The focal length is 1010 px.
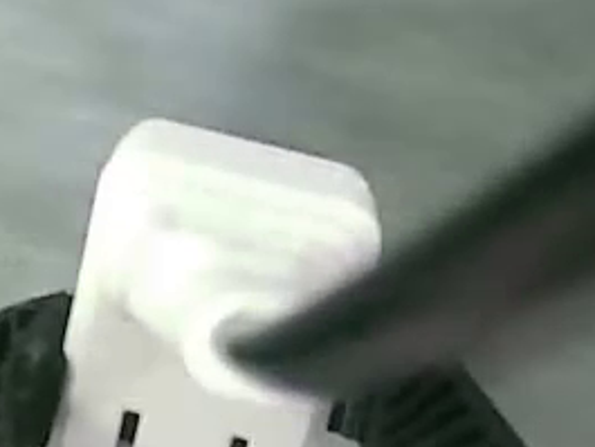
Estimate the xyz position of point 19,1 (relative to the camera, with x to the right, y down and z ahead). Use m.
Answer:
(-0.041, -0.033, 0.147)

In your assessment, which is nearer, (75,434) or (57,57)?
(75,434)

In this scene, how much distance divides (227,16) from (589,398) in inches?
3.41

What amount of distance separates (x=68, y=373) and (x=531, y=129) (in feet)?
0.28

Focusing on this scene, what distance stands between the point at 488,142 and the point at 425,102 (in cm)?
1.2

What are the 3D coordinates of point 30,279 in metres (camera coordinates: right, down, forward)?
(-0.042, 0.009, 0.159)

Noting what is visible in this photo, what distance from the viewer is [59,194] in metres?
0.15

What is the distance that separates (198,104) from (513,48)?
1.93 inches

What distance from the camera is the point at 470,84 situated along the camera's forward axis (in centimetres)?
15.7

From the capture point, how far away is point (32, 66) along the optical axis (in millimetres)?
149

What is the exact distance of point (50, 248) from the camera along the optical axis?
0.517 ft

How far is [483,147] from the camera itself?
6.29 inches

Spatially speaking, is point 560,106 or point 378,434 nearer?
point 378,434

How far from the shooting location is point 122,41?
0.491 feet

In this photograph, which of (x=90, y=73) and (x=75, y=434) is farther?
(x=90, y=73)

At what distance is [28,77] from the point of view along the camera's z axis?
150 millimetres

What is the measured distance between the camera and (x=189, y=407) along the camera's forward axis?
0.366 ft

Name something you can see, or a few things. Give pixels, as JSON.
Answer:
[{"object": "black cord", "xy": [580, 230]}, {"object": "white outlet socket", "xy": [212, 241]}]
